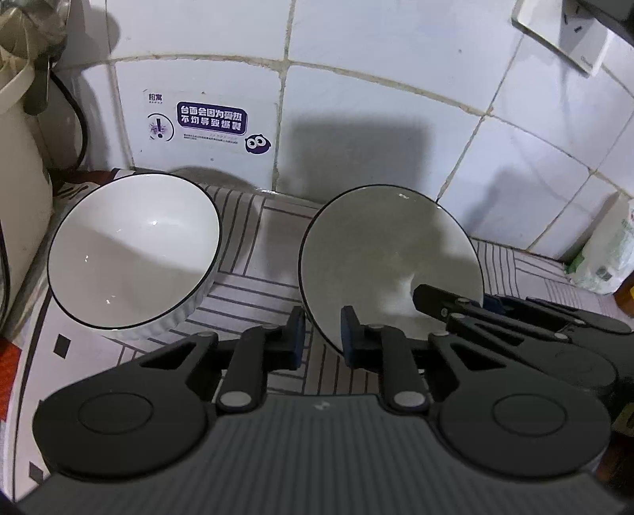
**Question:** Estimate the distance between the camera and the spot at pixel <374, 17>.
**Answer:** 14.1 centimeters

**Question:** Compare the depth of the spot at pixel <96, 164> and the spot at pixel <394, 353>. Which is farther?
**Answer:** the spot at pixel <96, 164>

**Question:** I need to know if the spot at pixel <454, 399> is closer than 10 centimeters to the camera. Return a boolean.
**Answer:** true

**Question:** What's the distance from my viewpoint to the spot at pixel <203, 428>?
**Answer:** 4.9 centimeters

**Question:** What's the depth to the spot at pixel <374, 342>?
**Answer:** 10.0 centimeters

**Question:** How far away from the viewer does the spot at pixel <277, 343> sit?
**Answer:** 9.7 centimeters

